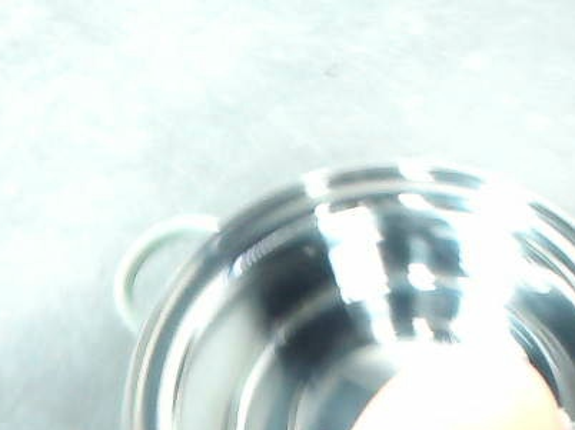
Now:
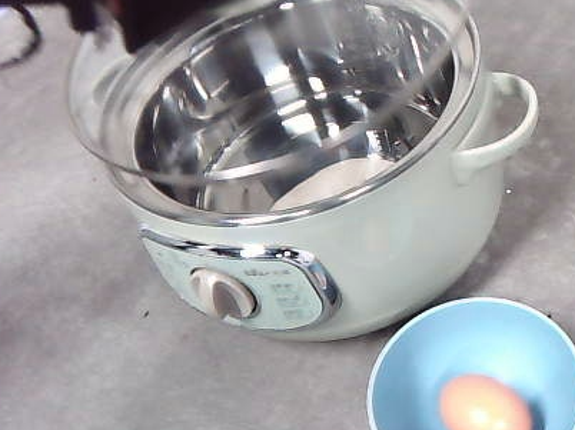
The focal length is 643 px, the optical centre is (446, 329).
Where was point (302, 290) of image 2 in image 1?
out of view
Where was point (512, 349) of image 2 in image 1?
out of view
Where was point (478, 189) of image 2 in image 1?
out of view
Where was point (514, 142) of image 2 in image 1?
out of view
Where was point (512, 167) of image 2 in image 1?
out of view
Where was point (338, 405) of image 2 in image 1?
out of view
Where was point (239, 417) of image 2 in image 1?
out of view
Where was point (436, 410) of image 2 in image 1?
out of view
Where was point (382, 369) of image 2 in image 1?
out of view
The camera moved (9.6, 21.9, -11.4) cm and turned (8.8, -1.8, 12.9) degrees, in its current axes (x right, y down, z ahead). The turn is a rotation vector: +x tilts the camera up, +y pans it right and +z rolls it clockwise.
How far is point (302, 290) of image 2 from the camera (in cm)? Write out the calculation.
In image 1: out of view, so can't triangulate
Depth ≈ 36.4 cm
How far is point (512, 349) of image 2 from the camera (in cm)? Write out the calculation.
In image 1: out of view, so can't triangulate
Depth ≈ 39.7 cm
